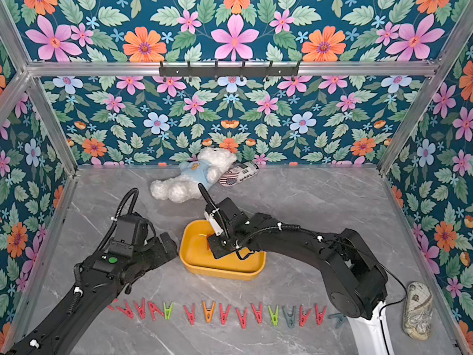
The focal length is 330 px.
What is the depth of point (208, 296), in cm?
91.5
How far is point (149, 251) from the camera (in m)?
0.725
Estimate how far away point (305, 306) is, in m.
0.898
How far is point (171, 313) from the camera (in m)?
0.878
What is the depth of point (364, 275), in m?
0.566
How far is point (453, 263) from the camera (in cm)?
93.0
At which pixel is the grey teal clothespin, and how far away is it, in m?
(290, 319), 0.861 m
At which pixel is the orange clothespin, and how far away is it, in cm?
(208, 312), 87.4 cm
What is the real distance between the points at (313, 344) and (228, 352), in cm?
22.0
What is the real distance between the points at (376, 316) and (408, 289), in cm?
42.0
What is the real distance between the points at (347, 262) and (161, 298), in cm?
52.6
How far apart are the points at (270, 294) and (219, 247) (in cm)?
20.5
